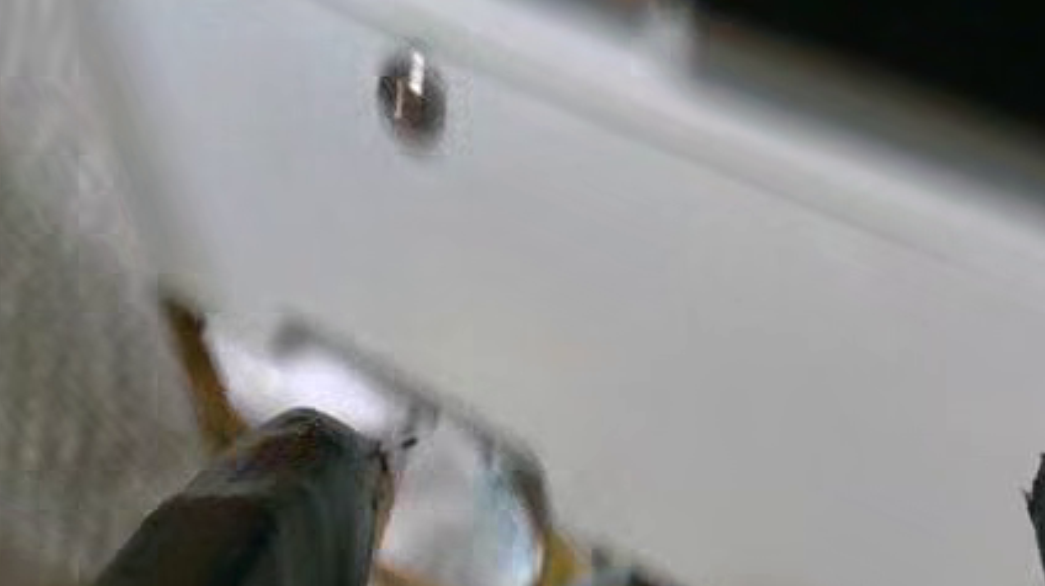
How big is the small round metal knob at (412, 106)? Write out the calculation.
Real size ≈ 2.6 cm
Edges: (412, 48), (412, 146)
Size in pixels = 146 - 48 = 98 px
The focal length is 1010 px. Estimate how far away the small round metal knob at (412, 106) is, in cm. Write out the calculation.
Depth = focal length · real size / size in pixels = 1010 · 2.6 / 98 = 26.8 cm
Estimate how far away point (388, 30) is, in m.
0.252
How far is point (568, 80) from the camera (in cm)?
23.3
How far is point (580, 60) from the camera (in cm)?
22.8
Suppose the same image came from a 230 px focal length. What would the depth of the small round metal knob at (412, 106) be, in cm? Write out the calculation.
Depth = focal length · real size / size in pixels = 230 · 2.6 / 98 = 6.1 cm
